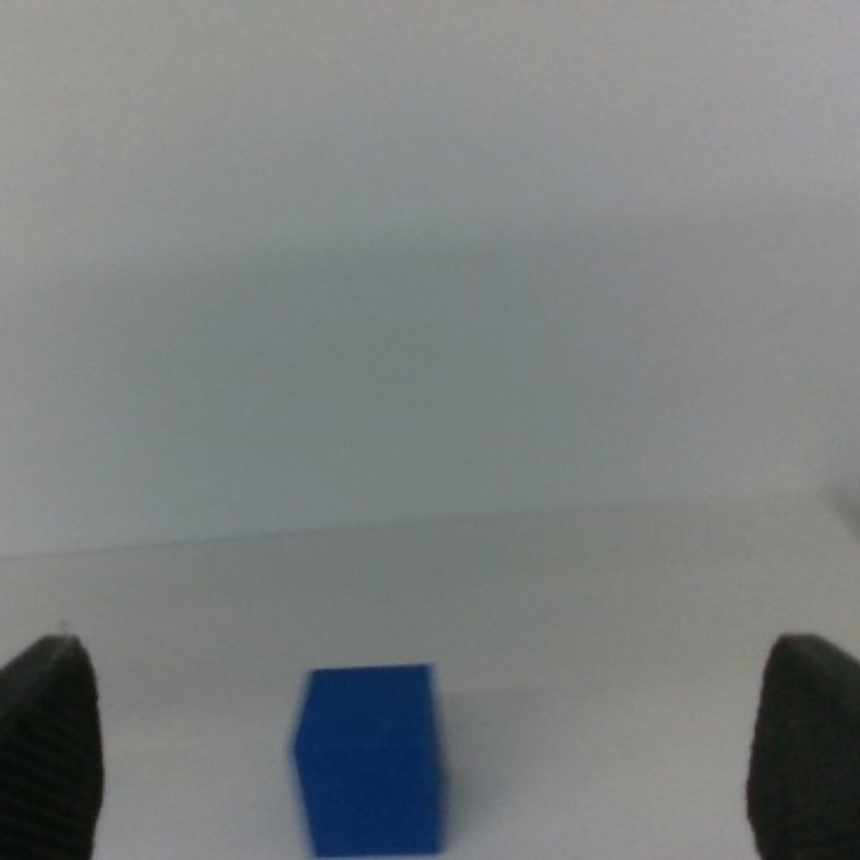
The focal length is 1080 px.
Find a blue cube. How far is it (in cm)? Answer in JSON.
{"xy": [371, 758], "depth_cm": 38.3}
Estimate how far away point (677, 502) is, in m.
0.664
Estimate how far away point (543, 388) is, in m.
0.642
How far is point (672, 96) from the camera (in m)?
0.585
